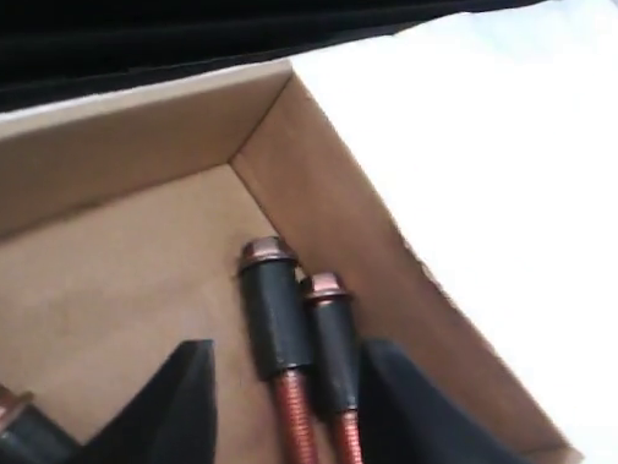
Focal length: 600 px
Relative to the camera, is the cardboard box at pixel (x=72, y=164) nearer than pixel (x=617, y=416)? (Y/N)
Y
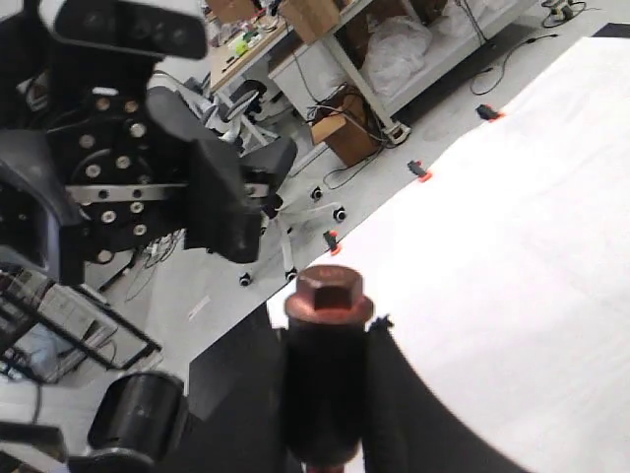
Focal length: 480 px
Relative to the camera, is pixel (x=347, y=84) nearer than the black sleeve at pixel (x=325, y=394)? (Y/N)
N
